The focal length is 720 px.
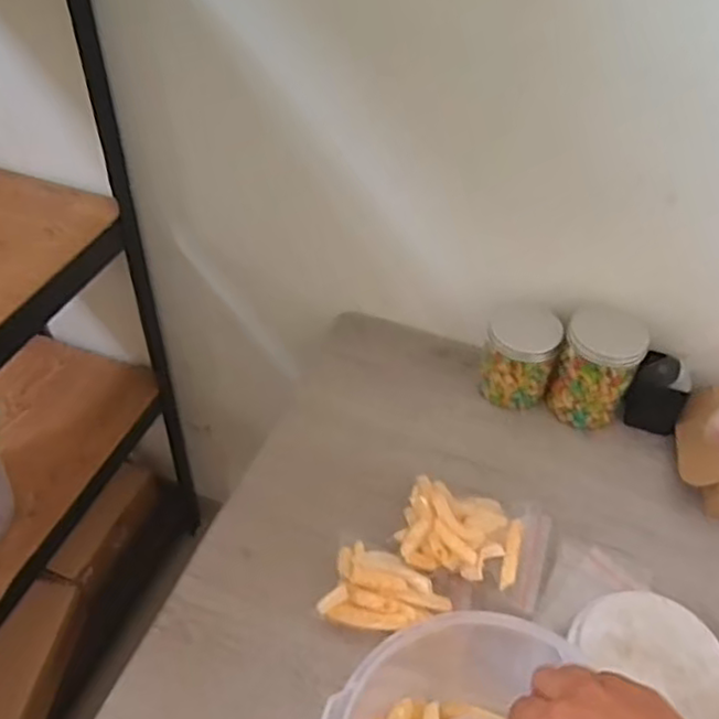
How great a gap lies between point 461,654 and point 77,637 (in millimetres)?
856

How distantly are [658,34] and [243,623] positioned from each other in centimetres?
70.7

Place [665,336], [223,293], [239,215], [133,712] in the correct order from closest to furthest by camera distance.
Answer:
[133,712] < [665,336] < [239,215] < [223,293]

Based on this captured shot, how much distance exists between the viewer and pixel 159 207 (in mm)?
1001

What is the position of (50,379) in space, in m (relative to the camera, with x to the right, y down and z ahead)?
(-0.540, 0.036, 1.251)

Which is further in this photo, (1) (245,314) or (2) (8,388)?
(2) (8,388)

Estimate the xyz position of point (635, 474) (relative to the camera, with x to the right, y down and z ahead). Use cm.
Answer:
(32.1, 13.4, 83.2)

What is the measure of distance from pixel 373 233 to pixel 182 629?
1.684 ft

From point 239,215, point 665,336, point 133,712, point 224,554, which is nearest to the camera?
point 133,712

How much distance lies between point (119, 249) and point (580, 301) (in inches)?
25.98

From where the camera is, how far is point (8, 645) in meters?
1.16

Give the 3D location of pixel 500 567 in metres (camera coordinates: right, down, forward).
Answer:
(0.141, 0.208, 0.719)

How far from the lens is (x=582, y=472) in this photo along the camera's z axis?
833mm

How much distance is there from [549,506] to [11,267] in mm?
721

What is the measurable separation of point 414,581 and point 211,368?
0.64 meters

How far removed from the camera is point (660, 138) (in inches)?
29.50

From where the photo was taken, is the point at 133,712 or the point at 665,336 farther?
the point at 665,336

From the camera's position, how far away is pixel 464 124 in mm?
831

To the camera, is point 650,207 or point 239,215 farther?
point 239,215

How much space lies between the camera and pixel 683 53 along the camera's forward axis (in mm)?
702

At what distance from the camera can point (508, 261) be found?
880 mm

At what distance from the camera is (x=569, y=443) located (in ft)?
2.84

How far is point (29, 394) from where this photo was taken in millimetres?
1224
